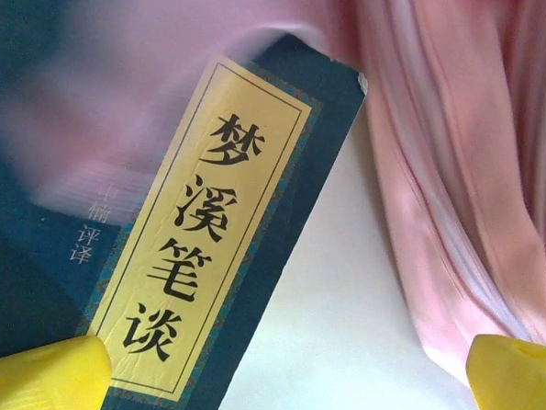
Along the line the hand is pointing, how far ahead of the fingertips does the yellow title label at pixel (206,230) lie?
0.7 in
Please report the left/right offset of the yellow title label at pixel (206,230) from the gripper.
0.9 in left
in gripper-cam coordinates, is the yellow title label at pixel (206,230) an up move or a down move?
up
